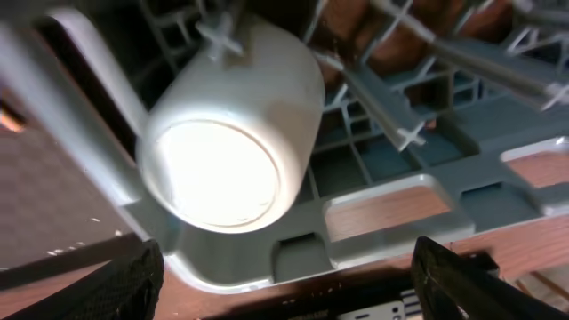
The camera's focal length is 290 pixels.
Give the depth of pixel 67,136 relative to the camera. 8.9cm
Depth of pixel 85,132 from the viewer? 9.1cm
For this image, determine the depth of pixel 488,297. 6.1cm
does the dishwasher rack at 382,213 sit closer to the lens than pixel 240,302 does Yes
